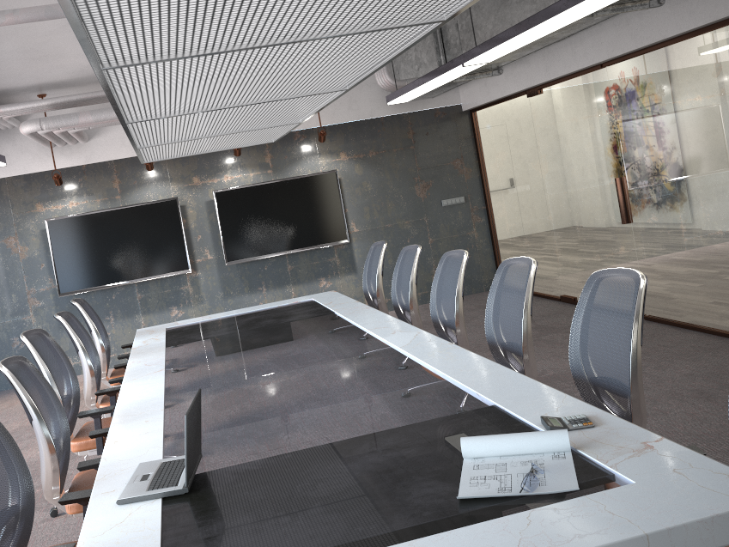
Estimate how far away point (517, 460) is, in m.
2.361
